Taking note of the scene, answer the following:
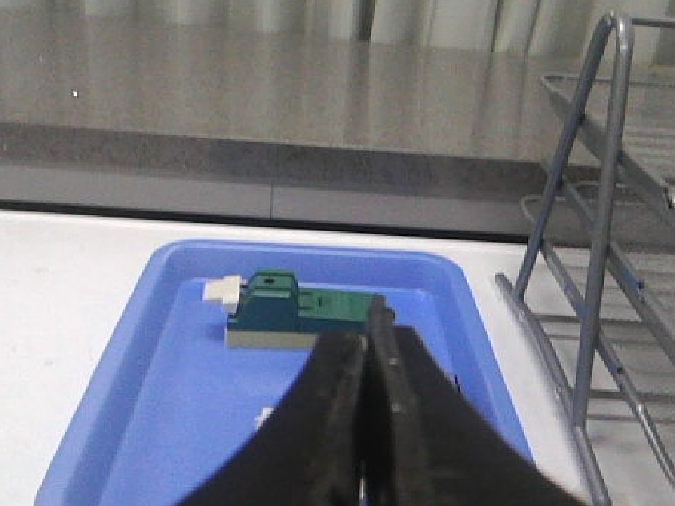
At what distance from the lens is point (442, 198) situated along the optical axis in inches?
28.56

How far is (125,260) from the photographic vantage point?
2.166ft

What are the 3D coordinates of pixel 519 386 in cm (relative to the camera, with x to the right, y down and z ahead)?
(13.3, 9.7, 53.5)

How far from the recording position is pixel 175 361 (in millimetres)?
528

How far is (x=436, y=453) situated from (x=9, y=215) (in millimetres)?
724

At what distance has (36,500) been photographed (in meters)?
0.372

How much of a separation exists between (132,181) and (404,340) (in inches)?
25.56

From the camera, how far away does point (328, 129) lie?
0.752 metres

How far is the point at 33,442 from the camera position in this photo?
1.483 ft

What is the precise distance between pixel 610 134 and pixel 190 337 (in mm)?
330

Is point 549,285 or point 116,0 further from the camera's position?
point 116,0

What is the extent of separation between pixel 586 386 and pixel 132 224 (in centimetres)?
45.9

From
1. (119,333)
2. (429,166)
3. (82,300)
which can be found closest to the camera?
(119,333)

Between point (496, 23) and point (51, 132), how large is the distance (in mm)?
850

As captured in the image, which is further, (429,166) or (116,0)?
(116,0)

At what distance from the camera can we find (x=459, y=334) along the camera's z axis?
1.811ft

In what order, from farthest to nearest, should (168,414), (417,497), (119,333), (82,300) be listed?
(82,300)
(119,333)
(168,414)
(417,497)

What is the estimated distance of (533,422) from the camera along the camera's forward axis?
50.0cm

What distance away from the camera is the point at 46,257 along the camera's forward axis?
0.655 meters

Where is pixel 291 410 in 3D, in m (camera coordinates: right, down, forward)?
(-0.006, 0.020, 0.094)

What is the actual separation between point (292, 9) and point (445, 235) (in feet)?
2.216

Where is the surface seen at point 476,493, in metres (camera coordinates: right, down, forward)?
(0.013, 0.023, 0.071)

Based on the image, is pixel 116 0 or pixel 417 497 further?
pixel 116 0
